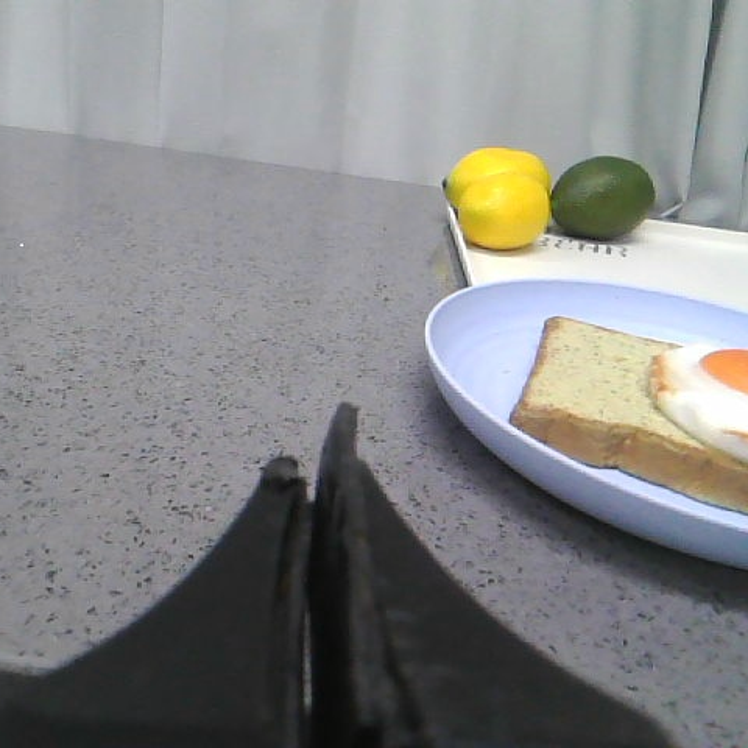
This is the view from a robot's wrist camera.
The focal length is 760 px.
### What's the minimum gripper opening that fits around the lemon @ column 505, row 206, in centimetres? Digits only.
6.5

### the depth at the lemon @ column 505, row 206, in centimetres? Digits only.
54.3

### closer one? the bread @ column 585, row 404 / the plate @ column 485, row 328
bread

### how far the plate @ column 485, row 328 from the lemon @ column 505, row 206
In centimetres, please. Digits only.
18.6

